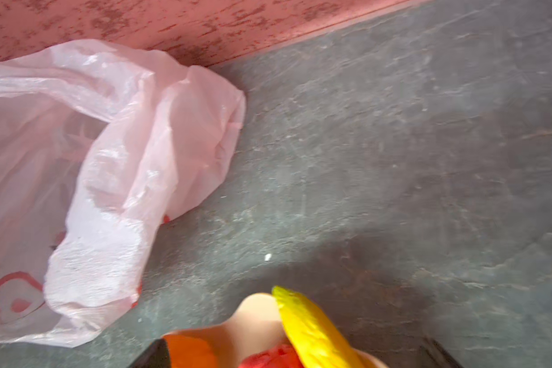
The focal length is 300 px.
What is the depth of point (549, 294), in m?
0.203
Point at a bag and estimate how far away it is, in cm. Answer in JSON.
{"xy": [31, 165], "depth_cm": 34.7}
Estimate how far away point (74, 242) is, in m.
0.258
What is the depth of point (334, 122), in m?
0.336
